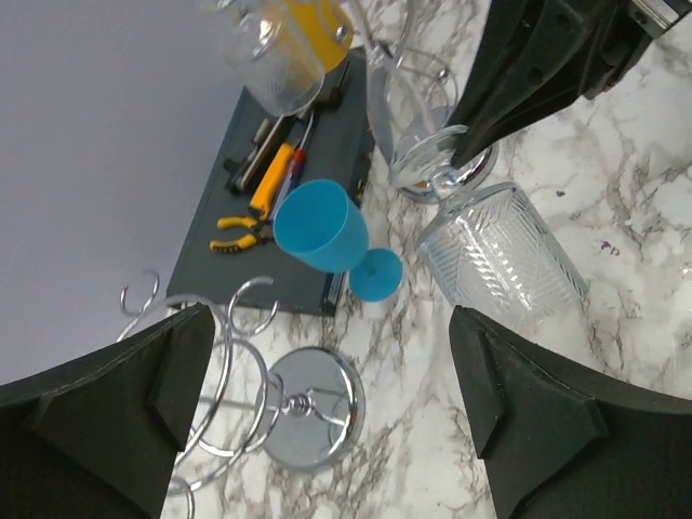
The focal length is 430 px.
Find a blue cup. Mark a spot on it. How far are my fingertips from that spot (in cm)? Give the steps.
Where the fingertips would meet: pixel (330, 318), depth ~ 14.9 cm
Blue cup: pixel (320, 229), depth ~ 47.6 cm
Ahead = object depth - fingertip depth = 47.6 - 14.9 = 32.7 cm
Right of the fingertips ~ -2.6 cm
Down from the fingertips ~ -5.8 cm
Total distance = sqrt(ahead**2 + right**2 + down**2) = sqrt(32.7**2 + (-2.6)**2 + (-5.8)**2) = 33.3 cm
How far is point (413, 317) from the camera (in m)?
0.507
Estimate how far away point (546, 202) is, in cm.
48.9
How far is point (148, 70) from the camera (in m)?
0.660
